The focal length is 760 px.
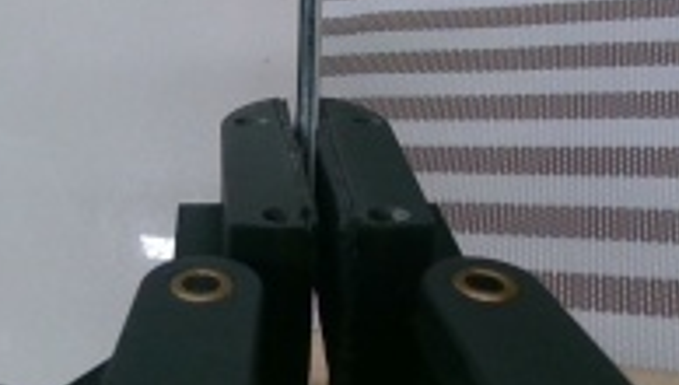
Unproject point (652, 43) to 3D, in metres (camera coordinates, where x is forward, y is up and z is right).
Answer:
(0.271, 0.051, 0.105)

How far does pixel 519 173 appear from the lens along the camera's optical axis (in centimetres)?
25.3

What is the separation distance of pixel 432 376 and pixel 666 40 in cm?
22.9

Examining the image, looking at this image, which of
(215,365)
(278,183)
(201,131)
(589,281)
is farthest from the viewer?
(589,281)

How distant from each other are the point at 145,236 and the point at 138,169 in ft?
0.041

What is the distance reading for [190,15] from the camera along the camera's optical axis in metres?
0.137

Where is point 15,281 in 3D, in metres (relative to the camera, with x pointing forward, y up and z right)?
(0.133, -0.016, -0.058)

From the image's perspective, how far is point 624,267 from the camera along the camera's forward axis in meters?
0.227

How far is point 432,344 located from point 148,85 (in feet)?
0.270

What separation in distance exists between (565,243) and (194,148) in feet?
0.472

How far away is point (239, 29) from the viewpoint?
131 mm

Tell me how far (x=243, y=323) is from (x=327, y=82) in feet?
0.784

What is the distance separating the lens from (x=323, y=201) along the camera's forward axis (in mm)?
88

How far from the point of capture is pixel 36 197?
0.453ft

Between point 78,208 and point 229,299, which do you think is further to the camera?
point 78,208

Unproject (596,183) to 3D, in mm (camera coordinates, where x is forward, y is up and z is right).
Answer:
(244, 3, 77)

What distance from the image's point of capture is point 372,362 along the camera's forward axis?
80 mm

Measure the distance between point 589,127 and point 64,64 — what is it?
0.174 m

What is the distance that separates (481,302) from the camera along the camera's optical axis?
71 mm

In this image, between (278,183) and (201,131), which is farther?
(201,131)

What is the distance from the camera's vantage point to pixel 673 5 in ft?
0.911

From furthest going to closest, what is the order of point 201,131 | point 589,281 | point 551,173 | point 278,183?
point 551,173 > point 589,281 > point 201,131 > point 278,183
